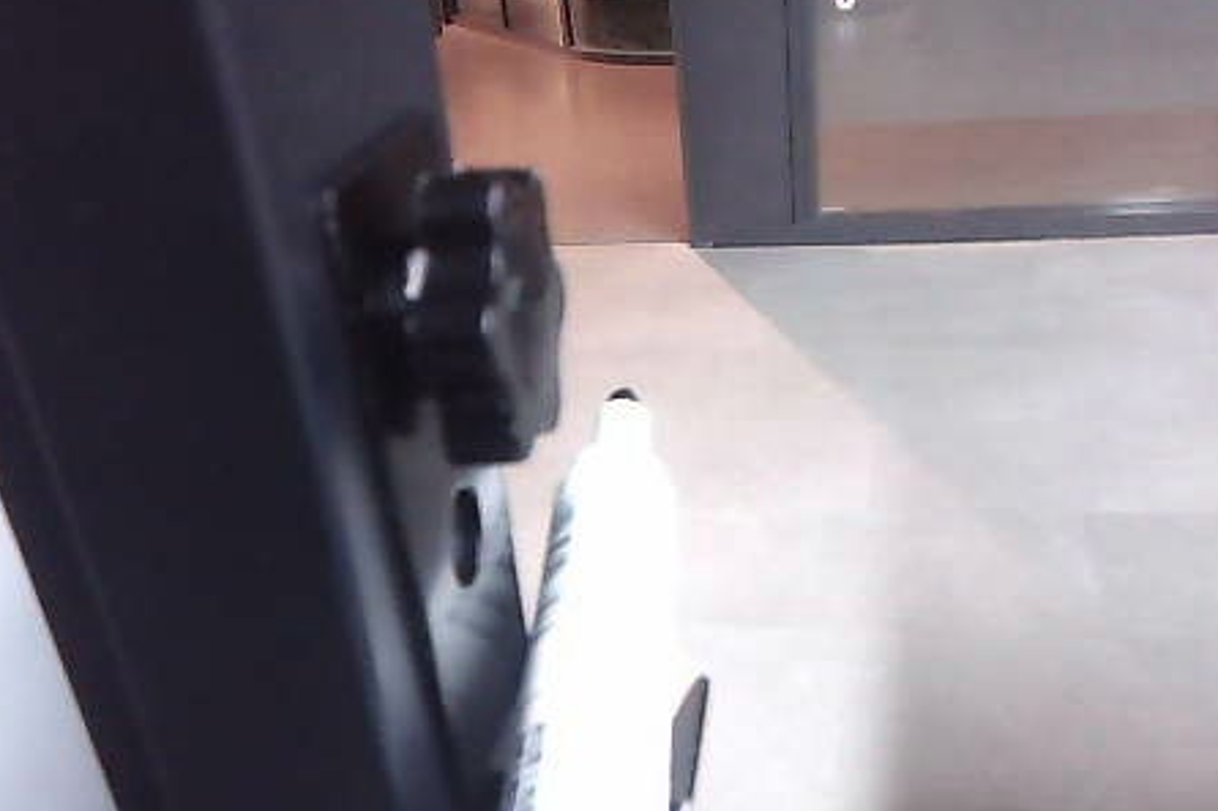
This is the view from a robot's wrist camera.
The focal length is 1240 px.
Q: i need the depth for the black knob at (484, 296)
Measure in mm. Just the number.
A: 90
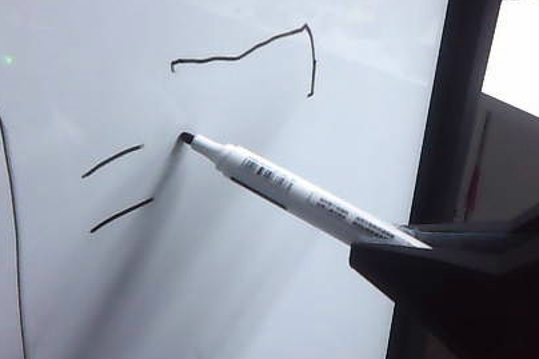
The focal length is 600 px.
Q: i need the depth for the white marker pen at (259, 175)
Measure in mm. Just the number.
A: 253
